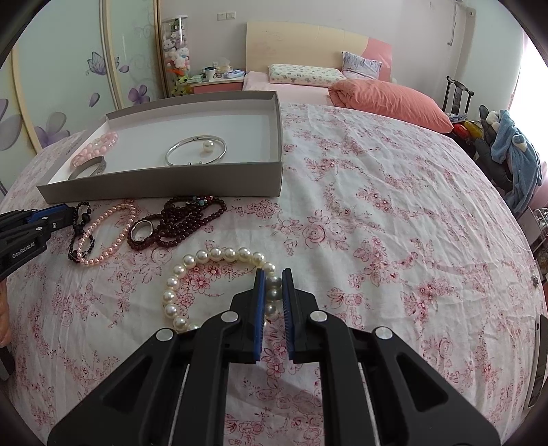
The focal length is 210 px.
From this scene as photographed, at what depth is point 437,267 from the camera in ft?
0.441

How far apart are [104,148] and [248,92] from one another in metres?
0.236

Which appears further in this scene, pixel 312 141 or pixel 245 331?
pixel 312 141

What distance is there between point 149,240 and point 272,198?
105 millimetres

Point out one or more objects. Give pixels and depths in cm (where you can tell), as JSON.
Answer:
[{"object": "white pearl bracelet", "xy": [191, 270]}, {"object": "flower-printed bench cloth", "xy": [376, 212], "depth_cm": 17.0}]

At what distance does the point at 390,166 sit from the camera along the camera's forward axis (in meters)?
0.221

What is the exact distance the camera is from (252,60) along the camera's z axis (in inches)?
61.00

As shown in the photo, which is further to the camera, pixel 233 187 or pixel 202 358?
pixel 233 187

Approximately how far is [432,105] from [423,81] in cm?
158.4

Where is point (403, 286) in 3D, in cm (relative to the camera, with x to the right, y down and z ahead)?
(9.3, 4.5, 12.6)

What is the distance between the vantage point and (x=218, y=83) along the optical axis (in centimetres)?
149.9

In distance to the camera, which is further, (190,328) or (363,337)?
(190,328)

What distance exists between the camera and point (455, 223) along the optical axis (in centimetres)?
16.8

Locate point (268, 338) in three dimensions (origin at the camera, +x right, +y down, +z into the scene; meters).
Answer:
(-0.003, 0.065, 0.106)

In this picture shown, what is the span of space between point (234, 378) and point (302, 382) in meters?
0.037

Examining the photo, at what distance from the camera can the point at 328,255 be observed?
0.142 metres

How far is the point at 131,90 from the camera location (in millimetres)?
1144

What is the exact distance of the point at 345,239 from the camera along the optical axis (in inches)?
5.94
